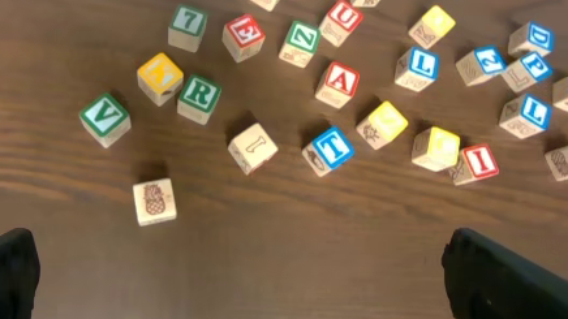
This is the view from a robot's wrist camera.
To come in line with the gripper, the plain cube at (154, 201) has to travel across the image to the right.
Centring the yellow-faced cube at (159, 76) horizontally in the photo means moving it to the right.
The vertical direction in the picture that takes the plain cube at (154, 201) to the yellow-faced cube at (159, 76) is up.
